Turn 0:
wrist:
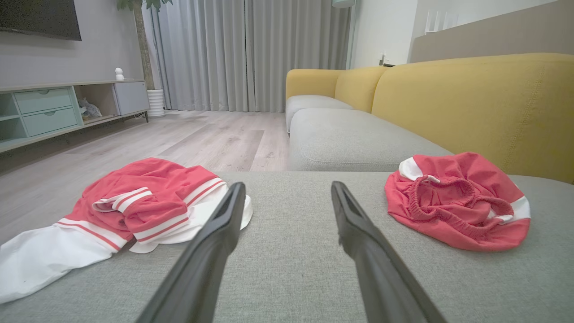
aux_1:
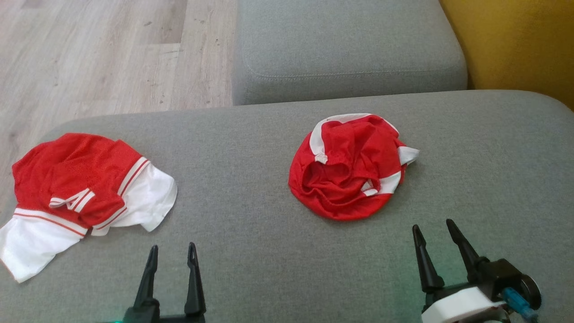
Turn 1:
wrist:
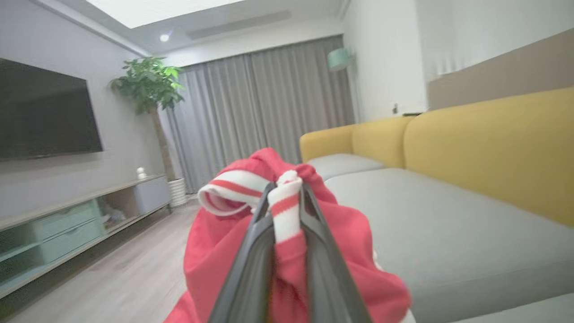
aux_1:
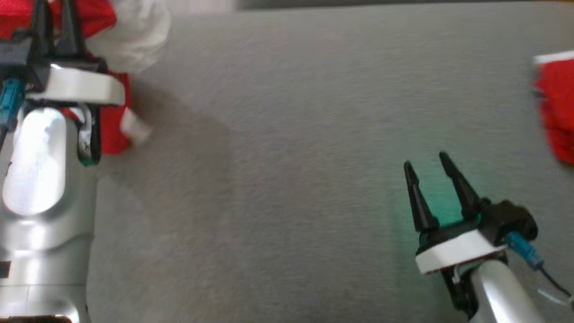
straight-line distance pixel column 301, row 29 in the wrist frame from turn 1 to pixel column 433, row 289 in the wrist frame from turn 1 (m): 3.8
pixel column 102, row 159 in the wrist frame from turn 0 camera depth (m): 1.5
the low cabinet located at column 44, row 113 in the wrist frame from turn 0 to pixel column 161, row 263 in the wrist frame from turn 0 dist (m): 2.1
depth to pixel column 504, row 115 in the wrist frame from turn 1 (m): 0.7
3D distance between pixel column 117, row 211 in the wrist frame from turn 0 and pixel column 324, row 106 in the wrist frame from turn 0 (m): 1.7
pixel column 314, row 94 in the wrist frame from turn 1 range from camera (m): 3.5
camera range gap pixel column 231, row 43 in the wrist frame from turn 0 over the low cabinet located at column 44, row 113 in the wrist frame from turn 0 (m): 1.9
